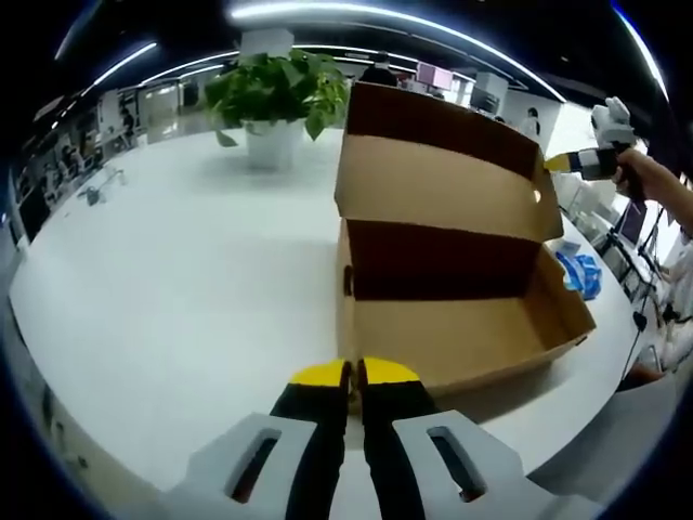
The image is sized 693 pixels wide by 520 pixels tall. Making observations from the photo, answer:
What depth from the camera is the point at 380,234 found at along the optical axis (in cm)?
22.1

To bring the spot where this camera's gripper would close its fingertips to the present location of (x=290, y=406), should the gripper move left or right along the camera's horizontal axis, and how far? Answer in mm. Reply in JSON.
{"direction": "left", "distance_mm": 20}

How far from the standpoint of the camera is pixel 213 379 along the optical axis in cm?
16.0

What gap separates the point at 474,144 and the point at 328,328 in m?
0.297

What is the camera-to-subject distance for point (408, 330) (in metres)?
0.227

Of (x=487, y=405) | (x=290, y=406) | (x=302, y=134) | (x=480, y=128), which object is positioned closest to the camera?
(x=290, y=406)

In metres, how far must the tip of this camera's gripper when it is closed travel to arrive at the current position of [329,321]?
0.110

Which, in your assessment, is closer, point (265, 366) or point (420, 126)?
point (265, 366)

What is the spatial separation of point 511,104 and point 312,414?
272.04 inches

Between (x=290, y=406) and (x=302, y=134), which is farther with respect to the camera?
(x=302, y=134)

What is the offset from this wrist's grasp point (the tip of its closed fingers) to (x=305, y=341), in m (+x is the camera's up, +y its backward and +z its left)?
(-0.031, -0.085, 0.045)

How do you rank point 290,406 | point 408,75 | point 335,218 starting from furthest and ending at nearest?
point 408,75 → point 335,218 → point 290,406

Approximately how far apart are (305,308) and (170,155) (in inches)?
34.51

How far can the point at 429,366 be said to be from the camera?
19.3 cm

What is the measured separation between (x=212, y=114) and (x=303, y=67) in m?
0.204

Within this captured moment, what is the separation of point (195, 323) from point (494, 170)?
1.404 ft

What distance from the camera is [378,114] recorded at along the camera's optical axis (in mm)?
226

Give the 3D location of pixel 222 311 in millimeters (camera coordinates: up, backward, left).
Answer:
(-58, -215, 144)

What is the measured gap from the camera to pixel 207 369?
0.165m

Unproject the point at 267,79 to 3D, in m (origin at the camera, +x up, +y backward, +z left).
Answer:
(0.335, -0.309, 0.163)

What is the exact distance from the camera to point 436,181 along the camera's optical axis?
246 mm

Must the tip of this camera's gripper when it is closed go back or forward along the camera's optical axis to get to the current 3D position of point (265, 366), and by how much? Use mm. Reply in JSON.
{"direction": "forward", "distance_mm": 58}

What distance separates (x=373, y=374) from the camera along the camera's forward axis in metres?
0.090

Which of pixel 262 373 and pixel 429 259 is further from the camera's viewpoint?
pixel 429 259

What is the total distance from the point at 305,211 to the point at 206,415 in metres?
0.329

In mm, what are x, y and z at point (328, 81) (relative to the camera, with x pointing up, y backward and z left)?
(411, -416, 62)

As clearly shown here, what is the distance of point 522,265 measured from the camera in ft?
0.879
